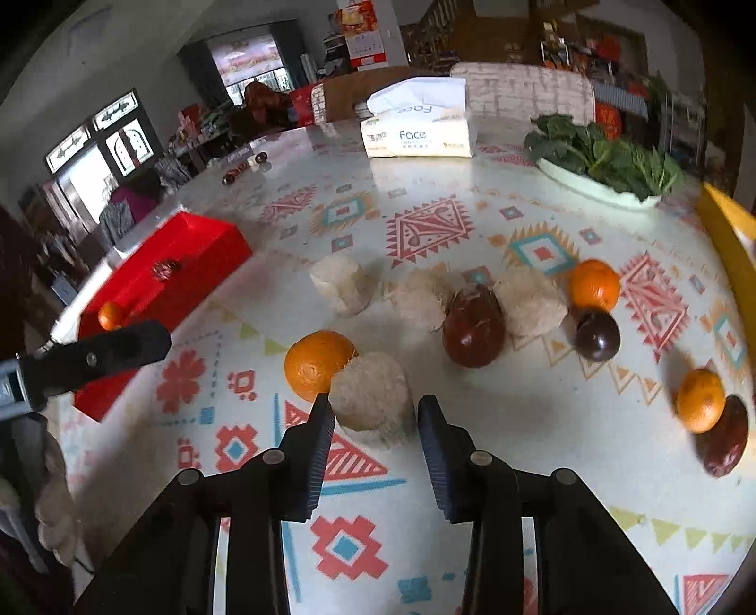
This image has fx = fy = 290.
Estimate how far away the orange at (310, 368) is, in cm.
13.5
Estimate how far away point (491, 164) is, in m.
0.273
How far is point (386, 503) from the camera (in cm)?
10.6
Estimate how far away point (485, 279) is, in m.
0.169
